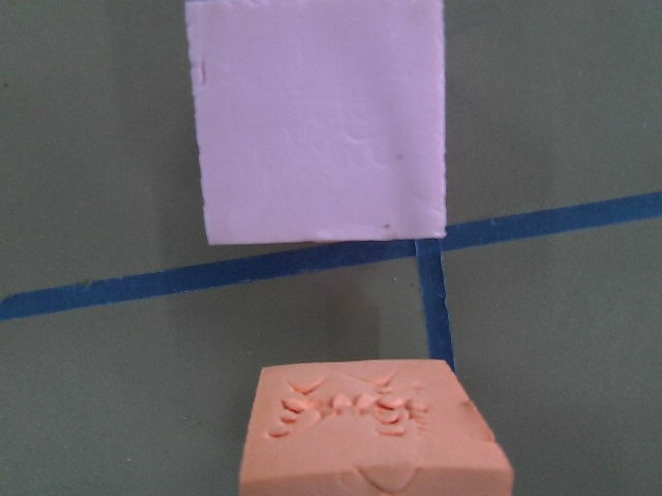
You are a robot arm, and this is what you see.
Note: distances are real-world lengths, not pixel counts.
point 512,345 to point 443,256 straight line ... 4.7 cm
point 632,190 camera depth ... 18.4 cm
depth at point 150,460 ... 19.8 cm
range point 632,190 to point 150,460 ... 22.0 cm
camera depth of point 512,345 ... 19.4 cm
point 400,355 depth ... 19.3 cm
